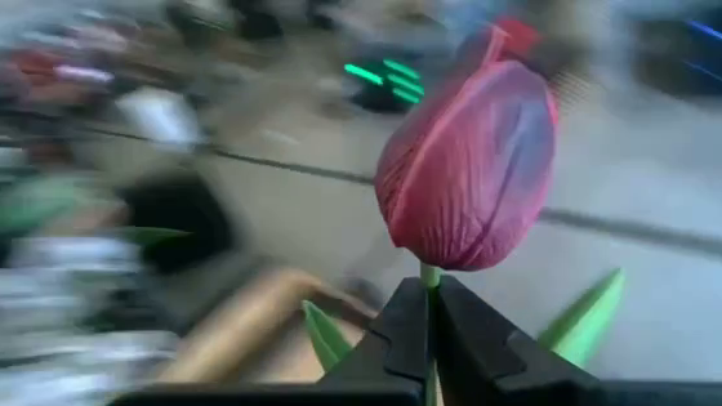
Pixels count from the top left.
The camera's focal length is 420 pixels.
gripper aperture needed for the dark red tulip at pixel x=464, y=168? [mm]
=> That'd be about 50 mm.
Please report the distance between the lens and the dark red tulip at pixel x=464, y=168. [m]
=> 0.094 m or so.
